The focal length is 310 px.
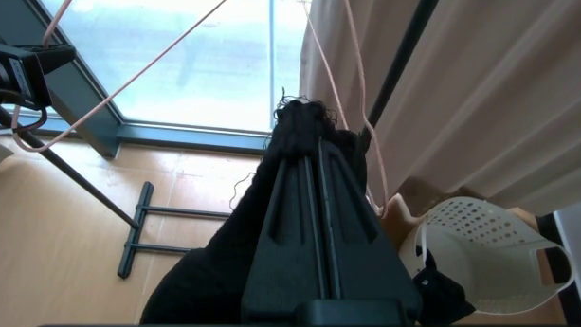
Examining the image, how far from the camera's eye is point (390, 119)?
2.724 feet

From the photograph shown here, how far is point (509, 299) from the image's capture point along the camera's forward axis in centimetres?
102.7

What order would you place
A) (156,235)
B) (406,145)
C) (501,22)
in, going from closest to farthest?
(501,22)
(406,145)
(156,235)

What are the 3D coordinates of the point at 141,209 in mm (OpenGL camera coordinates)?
(-641, -199, -1295)

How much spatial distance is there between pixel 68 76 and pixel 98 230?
2.057ft

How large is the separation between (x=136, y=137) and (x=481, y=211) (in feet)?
4.957

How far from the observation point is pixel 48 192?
4.341 ft

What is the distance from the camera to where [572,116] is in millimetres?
707

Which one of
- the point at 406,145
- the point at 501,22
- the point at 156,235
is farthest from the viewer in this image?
the point at 156,235

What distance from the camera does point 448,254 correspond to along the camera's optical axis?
1287mm

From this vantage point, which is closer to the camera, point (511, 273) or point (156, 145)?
point (511, 273)

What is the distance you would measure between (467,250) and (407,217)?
0.889ft

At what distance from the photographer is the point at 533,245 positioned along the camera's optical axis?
40.28 inches

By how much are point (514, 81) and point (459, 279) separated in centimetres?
91.6

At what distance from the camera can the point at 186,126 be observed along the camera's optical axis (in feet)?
4.907

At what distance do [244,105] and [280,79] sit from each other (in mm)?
246

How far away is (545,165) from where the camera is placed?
0.959m

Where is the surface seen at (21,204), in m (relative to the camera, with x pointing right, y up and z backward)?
(-1.168, -0.177, -1.289)

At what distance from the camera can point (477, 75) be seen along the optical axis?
25.74 inches

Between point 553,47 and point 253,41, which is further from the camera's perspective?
point 253,41

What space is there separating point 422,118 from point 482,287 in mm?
811

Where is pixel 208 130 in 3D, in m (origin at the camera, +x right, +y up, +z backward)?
(-0.404, 0.164, -1.496)

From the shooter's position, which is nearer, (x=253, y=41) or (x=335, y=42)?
(x=335, y=42)
